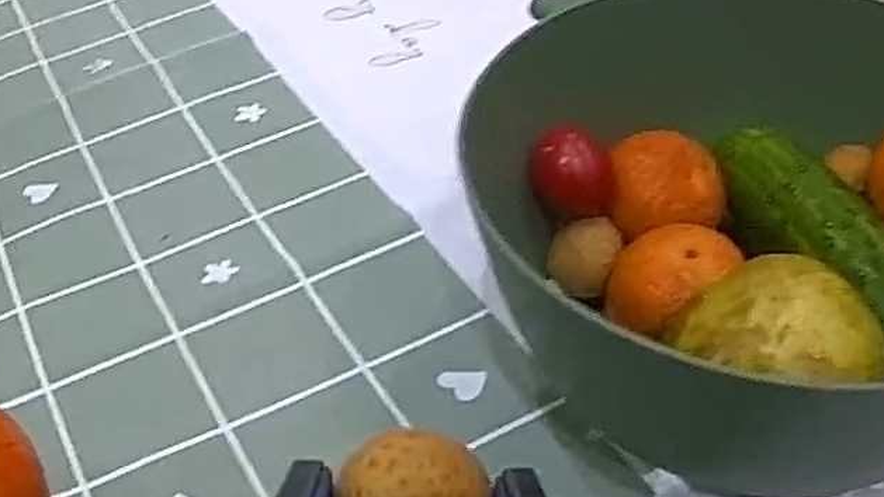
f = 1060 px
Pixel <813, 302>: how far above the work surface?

~2.6 in.

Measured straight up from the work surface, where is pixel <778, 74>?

~1.9 in.

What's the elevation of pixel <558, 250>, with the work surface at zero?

~0.8 in.

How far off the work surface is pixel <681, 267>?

~1.4 in.

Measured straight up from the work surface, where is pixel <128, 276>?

~0.0 in.

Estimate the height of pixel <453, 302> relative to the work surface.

~0.0 in.

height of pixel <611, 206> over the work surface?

~1.1 in.

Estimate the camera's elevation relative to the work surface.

~9.9 in.

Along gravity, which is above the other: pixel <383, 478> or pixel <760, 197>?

Pixel <383, 478>.

